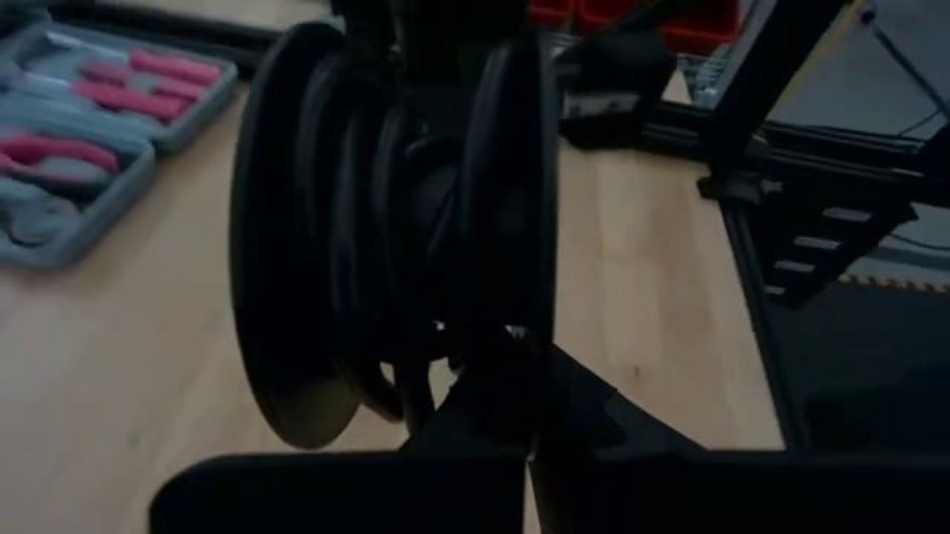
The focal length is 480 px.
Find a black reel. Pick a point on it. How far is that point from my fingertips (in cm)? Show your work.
Where the fingertips would meet: at (523, 355), depth ≈ 11.0 cm
Black reel: at (394, 215), depth ≈ 9.4 cm
Ahead = object depth − fingertip depth = 9.4 − 11.0 = -1.6 cm
Right of the fingertips ≈ -2.7 cm
Down from the fingertips ≈ -3.0 cm
Distance = √(ahead² + right² + down²) = √((-1.6)² + (-2.7)² + (-3.0)²) = 4.3 cm
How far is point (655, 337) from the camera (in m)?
0.345
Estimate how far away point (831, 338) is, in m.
1.267
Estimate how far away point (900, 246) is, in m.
1.533
